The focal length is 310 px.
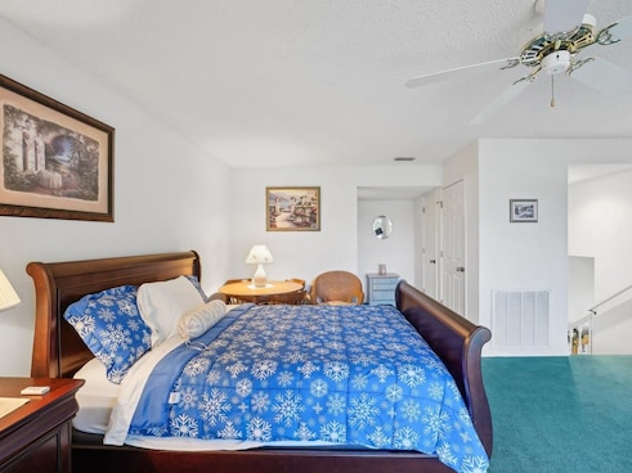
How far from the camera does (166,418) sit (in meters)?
1.50

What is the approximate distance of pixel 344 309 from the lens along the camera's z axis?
9.07 feet

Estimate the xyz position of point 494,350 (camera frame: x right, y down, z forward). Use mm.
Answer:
(2030, 1286, 3401)

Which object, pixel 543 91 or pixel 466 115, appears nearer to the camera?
pixel 543 91

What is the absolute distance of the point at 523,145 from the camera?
336cm

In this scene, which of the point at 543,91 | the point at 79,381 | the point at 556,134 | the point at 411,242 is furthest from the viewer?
the point at 411,242

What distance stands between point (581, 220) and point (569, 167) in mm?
2170

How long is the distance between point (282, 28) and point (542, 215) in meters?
3.37

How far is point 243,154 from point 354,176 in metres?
1.66

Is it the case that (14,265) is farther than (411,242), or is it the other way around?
(411,242)

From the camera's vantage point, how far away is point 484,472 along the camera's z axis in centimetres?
137

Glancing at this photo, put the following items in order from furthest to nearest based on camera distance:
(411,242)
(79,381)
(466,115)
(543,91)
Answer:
(411,242) > (466,115) > (543,91) > (79,381)

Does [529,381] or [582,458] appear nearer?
[582,458]

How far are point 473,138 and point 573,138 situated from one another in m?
1.15

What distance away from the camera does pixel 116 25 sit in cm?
152

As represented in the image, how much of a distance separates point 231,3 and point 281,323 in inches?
77.6

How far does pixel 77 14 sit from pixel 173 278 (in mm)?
1864

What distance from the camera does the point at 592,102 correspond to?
2386mm

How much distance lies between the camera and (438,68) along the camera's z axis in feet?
6.01

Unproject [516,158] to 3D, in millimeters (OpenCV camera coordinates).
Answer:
(2278, -879, 3367)

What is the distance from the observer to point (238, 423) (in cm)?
148

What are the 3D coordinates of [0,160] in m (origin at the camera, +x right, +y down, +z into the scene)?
(-1.47, -0.36, 1.48)

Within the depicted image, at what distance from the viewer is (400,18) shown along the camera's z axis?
1.43 m
